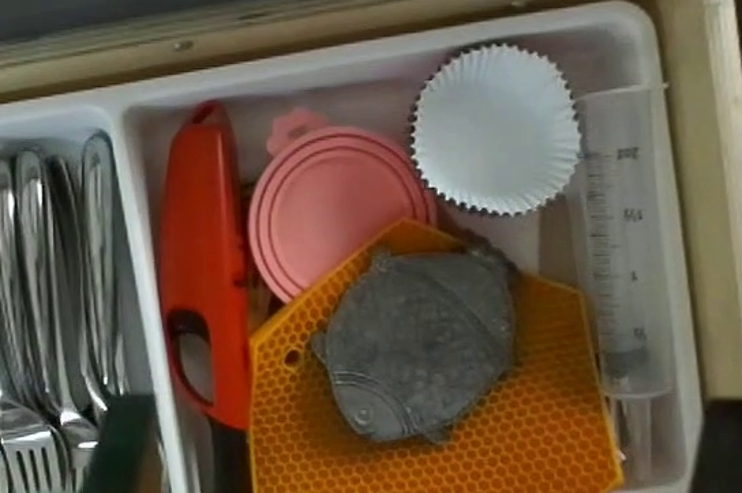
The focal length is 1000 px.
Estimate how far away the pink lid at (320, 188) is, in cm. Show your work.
Physical span ~ 8.3 cm
Endpoints: (247, 228), (402, 145)
Span in the image = sqrt((402 - 247)**2 + (228 - 145)**2) = 176 px
Depth = focal length * physical span / span in the image = 1000 * 8.3 / 176 = 47.2 cm
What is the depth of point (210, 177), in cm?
46.2
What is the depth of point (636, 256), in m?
0.45
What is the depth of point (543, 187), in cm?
45.5
